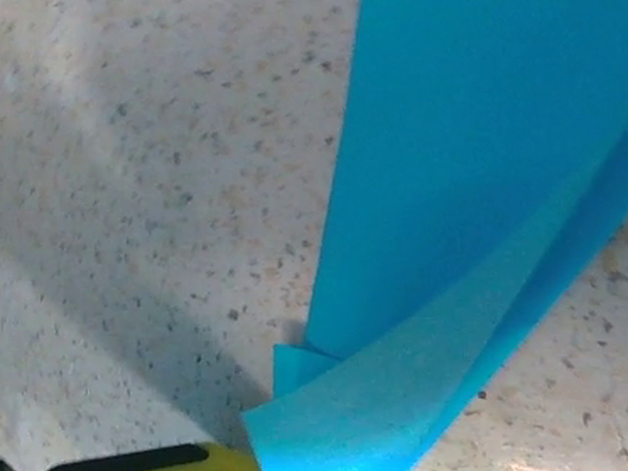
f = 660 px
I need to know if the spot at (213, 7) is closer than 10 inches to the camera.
Yes
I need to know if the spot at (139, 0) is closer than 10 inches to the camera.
Yes
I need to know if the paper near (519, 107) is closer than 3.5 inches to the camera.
No
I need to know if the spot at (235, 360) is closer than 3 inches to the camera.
No
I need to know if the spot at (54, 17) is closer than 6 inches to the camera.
No
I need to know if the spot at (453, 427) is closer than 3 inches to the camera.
No
